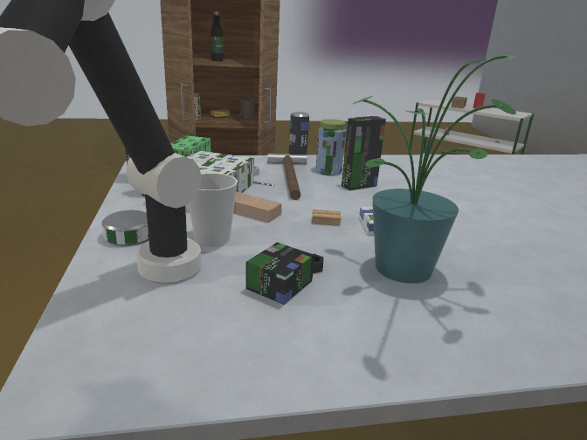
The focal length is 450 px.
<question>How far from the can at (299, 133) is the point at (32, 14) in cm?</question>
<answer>89</answer>
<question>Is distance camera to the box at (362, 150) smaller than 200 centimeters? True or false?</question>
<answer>True.</answer>
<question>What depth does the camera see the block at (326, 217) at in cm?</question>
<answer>89</answer>
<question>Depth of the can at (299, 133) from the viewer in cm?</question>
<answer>125</answer>
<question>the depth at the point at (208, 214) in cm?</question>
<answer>75</answer>
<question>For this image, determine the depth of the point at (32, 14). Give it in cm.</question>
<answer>39</answer>
